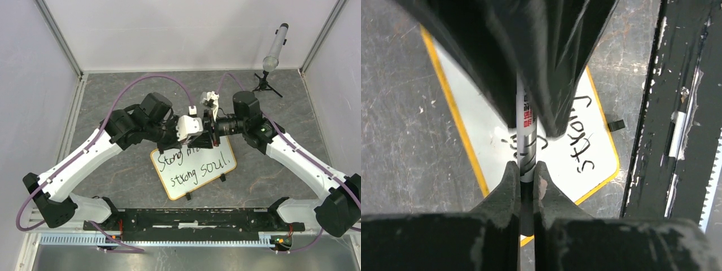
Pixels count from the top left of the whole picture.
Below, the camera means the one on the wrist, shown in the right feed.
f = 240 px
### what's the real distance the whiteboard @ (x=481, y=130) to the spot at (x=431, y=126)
Straight line: 0.201 m.

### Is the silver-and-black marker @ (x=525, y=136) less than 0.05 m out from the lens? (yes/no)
No.

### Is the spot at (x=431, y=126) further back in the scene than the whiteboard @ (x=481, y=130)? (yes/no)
Yes.

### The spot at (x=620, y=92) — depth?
I'd estimate 0.378 m.

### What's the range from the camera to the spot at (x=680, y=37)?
0.364 m or so.

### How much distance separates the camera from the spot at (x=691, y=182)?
It's roughly 0.384 m from the lens.

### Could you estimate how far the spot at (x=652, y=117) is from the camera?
Maybe 0.379 m.

